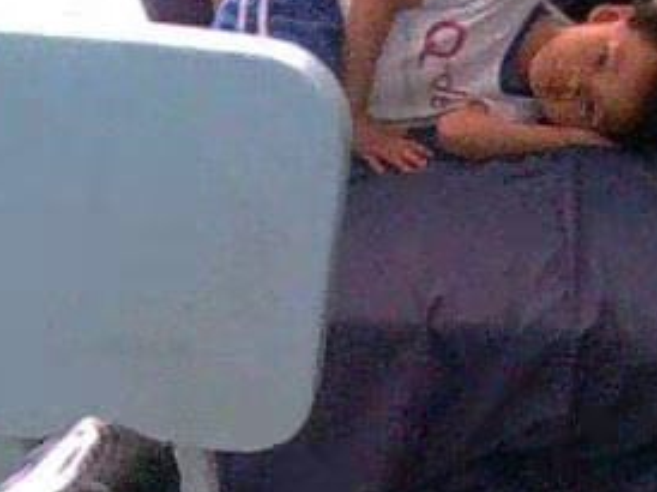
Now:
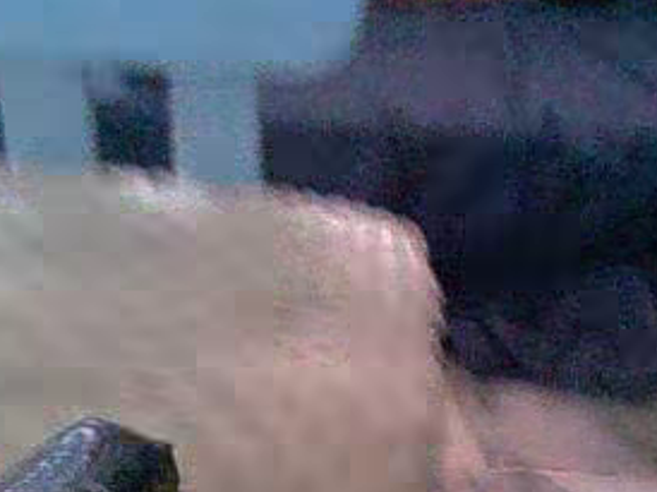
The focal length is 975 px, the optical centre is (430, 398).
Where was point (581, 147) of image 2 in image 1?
[644, 344]
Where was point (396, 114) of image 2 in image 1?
[440, 306]
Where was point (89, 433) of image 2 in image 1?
on the gripper
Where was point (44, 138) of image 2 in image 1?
out of view
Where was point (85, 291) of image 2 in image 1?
out of view
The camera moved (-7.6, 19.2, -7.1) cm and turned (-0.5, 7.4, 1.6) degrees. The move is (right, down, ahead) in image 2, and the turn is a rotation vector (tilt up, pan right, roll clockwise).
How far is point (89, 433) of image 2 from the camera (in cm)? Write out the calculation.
Same point in image 1: it moves with the camera, so can't triangulate
Depth ≈ 9.1 cm
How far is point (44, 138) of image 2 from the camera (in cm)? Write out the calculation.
Same point in image 1: out of view, so can't triangulate
Depth ≈ 52.3 cm
